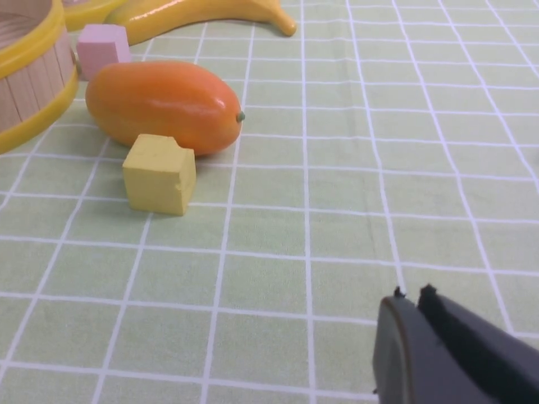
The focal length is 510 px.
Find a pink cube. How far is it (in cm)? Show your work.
Location: (101, 46)
Edges: (77, 54), (128, 44)
Size in pixels = √((128 - 77)² + (54 - 44)²) = 52 px
True size ≈ 4.3 cm
Depth = focal length · true size / size in pixels = 510 · 4.3 / 52 = 42.2 cm
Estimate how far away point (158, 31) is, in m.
0.494
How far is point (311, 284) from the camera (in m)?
0.271
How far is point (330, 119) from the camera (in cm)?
38.4
